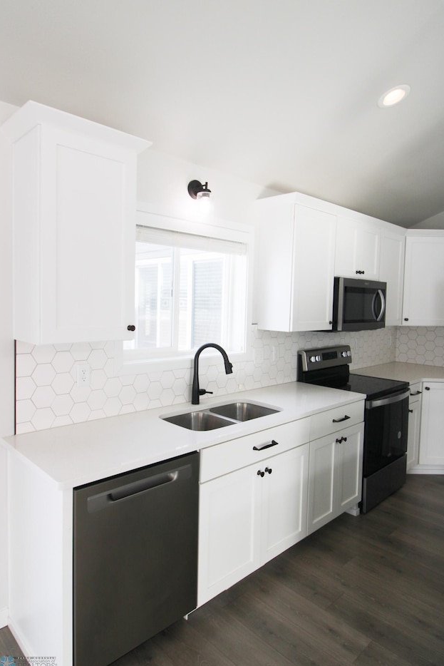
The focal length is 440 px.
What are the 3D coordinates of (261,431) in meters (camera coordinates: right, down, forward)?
(0.20, 0.50, 2.23)

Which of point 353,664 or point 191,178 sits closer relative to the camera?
point 353,664

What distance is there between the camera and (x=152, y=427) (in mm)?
2106

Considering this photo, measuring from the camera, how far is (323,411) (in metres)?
2.65

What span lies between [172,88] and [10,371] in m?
1.47

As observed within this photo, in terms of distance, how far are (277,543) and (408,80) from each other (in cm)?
265

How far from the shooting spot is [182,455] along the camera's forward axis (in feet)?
6.06

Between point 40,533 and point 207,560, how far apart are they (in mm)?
775

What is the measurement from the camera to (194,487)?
6.25 ft

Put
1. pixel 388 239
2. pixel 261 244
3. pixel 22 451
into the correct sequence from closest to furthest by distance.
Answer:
pixel 22 451, pixel 261 244, pixel 388 239

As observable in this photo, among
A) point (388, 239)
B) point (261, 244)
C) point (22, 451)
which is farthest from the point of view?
point (388, 239)

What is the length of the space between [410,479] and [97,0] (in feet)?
12.8

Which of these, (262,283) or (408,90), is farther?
(262,283)

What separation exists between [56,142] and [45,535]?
1456mm

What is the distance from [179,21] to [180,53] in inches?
5.9

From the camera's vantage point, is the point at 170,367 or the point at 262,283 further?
the point at 262,283

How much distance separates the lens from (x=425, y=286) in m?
4.15

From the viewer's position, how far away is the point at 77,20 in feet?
5.13

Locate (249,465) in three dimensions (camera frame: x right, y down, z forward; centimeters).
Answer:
(14, 66, 218)

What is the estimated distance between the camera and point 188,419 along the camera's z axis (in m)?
2.46

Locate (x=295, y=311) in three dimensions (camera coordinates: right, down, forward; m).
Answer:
(0.49, -0.14, 2.91)

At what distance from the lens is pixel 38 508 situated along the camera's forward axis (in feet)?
5.38

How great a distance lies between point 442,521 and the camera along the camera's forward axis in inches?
119
